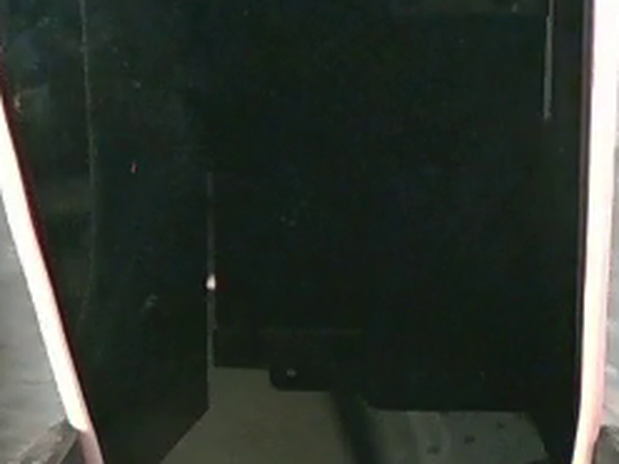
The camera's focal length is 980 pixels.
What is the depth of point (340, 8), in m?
0.109
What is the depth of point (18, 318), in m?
0.399
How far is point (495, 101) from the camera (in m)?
0.113
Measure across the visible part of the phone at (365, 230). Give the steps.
Actual size ≈ 7.4 cm
Edges: (20, 261), (609, 209)
Size in pixels = √((609 - 20)² + (261 - 209)²) = 591 px
